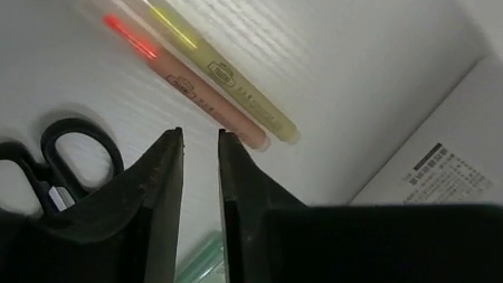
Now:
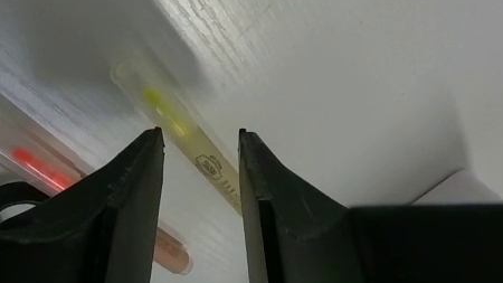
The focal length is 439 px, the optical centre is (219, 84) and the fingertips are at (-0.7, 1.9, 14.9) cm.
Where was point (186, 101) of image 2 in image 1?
[185, 14]
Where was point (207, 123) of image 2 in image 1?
[209, 34]
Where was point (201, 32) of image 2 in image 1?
out of view
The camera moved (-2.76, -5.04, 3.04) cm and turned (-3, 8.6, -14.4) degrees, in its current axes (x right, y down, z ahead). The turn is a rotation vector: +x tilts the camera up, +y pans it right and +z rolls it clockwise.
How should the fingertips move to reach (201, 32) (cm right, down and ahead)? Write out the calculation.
In image 1: out of view, so can't triangulate
Estimated depth ≈ 15.2 cm
Right of the camera = (x − centre x) × depth ÷ focal length = (201 − 219) × 15.2 ÷ 439 = -0.6 cm
Down from the camera = (y − centre y) × depth ÷ focal length = (32 − 84) × 15.2 ÷ 439 = -1.8 cm
From the fingertips = (right, down, depth) − fingertips = (-0.6, -1.8, 15.2) − (-0.7, 1.9, 14.9) = (0.1, -3.7, 0.3) cm
Between the fingers? no
